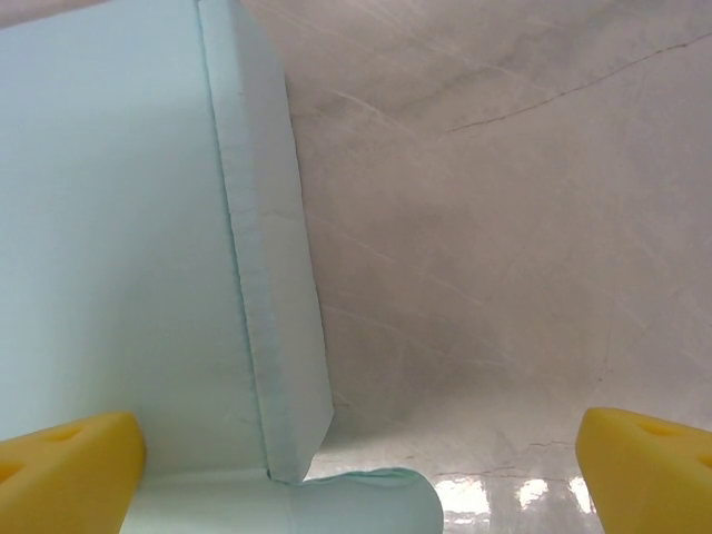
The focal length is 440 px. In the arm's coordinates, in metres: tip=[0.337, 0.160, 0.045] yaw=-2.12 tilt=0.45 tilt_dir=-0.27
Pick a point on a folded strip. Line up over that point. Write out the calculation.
Folded strip: pixel (267, 289)
Spot straight below the gripper: (373, 386)
Error right in the picture ~ -0.017 m
Error up in the picture ~ 0.031 m
Picture right, in the arm's axes = (cos(yaw), sin(yaw)) = (cos(-2.12), sin(-2.12)) = (-0.522, -0.853)
Picture up, in the arm's axes = (-sin(yaw), cos(yaw)) = (0.853, -0.522)
Move = error right * picture right + error up * picture up = -0.017 * (-0.522, -0.853) + 0.031 * (0.853, -0.522) = (0.035, -0.002) m
Target = tip + move = (0.337, 0.160) + (0.035, -0.002) = (0.372, 0.158) m
Distance to move = sqrt(0.035**2 + (-0.002)**2) = 0.035 m
Already lined up (within 0.02 m)? 0.035 >= 0.02, so no
